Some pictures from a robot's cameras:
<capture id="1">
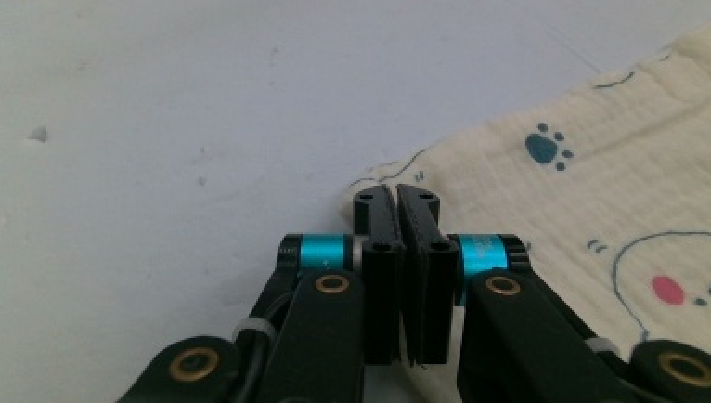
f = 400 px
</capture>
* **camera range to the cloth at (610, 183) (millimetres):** 129
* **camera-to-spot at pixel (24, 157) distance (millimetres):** 127
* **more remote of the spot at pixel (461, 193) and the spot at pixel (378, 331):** spot at pixel (461, 193)
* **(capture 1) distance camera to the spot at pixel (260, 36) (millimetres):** 161
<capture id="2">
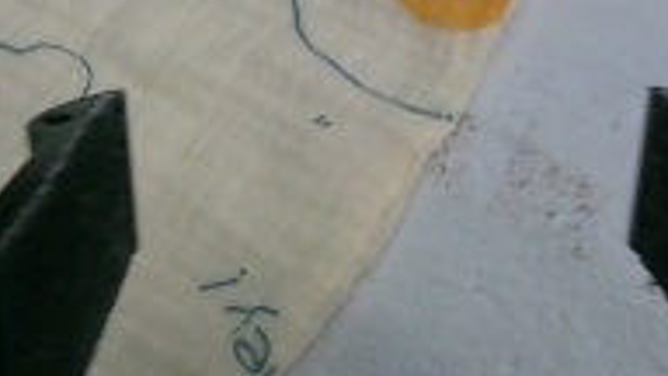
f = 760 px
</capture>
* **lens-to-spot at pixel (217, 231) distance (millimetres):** 154
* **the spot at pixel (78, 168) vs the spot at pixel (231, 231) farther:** spot at pixel (231, 231)
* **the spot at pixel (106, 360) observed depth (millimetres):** 139
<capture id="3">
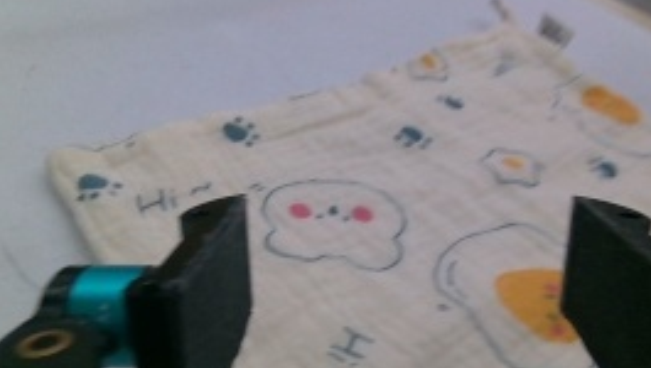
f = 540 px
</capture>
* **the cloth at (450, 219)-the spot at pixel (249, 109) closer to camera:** cloth at (450, 219)
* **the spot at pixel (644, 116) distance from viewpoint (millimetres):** 316
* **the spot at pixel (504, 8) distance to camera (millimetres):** 406
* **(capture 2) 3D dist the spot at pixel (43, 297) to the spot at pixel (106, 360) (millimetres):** 69
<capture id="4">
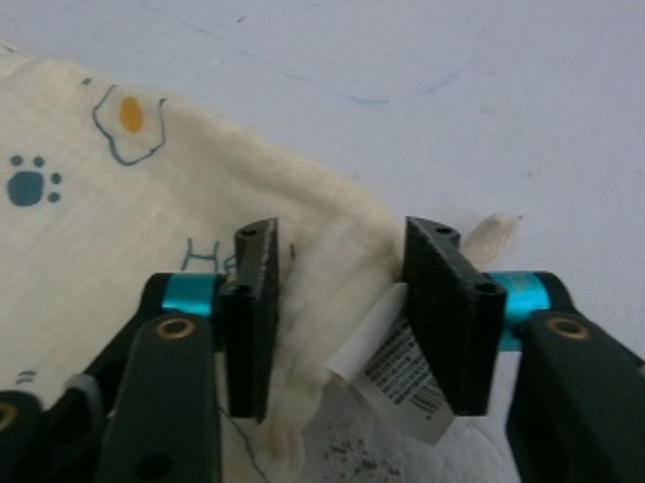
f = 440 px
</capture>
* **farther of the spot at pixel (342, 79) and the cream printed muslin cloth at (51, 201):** spot at pixel (342, 79)
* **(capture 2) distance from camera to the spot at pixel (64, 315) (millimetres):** 79
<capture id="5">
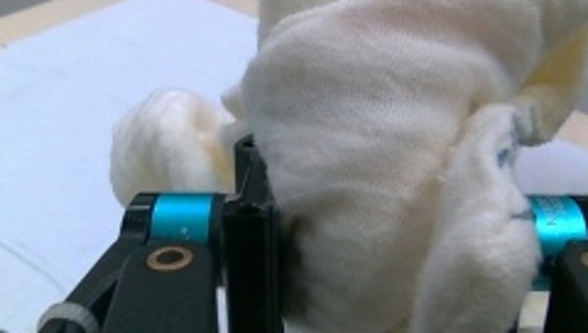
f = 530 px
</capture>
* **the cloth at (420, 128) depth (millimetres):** 83
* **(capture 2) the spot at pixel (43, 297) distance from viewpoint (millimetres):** 75
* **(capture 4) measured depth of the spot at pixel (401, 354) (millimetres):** 88
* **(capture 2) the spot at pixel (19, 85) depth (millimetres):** 171
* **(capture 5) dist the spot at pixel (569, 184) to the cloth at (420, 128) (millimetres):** 362
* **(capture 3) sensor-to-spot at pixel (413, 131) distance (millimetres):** 265
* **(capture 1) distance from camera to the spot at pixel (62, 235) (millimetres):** 114
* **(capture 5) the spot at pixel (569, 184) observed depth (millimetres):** 393
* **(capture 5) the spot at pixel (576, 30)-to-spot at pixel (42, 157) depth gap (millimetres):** 236
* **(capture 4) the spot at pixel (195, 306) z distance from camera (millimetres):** 75
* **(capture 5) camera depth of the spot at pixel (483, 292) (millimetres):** 68
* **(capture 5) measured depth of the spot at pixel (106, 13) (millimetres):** 491
